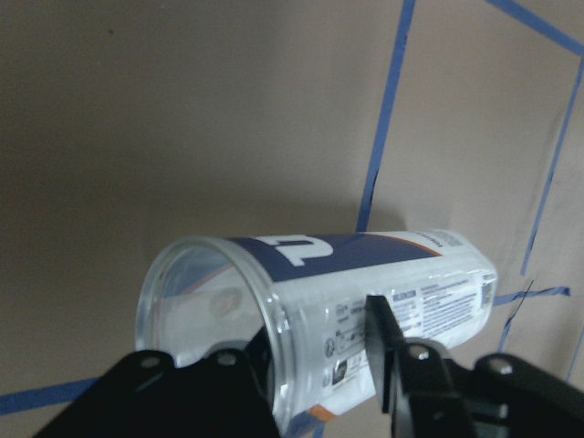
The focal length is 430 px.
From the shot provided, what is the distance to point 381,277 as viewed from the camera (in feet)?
0.577

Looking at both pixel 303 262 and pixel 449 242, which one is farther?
pixel 449 242

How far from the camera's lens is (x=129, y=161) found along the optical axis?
0.607 feet

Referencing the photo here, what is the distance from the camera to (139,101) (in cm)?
18.1

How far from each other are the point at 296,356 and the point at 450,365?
47 millimetres

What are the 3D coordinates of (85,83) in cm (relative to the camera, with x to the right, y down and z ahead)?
(-8.4, -5.3, 16.8)

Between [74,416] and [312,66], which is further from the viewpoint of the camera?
[312,66]

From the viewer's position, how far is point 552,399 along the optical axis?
0.303 feet

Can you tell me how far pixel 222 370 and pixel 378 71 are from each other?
0.205m

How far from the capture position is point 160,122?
0.619 ft

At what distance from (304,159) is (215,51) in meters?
0.074

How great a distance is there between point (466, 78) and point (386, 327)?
0.237 m

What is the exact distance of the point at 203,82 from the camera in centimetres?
19.5

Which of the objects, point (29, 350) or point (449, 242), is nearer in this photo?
point (29, 350)

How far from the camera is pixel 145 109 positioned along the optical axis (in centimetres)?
18.3

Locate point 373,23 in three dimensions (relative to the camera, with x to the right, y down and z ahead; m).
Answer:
(0.042, -0.111, 0.243)

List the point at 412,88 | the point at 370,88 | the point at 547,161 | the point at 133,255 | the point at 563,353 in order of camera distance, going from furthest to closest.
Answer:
the point at 563,353, the point at 547,161, the point at 412,88, the point at 370,88, the point at 133,255

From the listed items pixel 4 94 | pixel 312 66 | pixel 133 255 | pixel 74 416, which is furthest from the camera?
pixel 312 66

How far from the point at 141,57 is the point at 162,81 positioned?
0.50 inches

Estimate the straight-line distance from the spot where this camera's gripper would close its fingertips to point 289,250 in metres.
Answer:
0.030

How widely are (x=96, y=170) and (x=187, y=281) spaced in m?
0.061

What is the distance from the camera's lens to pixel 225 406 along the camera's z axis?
0.088 metres

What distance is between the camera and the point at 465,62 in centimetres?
29.9

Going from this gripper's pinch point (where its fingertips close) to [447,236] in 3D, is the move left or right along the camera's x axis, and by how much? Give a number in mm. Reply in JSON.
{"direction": "right", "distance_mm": 73}

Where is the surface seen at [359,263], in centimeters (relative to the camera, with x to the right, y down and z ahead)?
(2.5, 1.9, 17.5)

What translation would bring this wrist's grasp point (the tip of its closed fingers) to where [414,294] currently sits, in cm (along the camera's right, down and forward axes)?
(3.9, -0.5, 2.6)

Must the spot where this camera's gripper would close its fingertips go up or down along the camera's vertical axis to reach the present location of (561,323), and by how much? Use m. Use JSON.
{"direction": "down", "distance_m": 0.094}
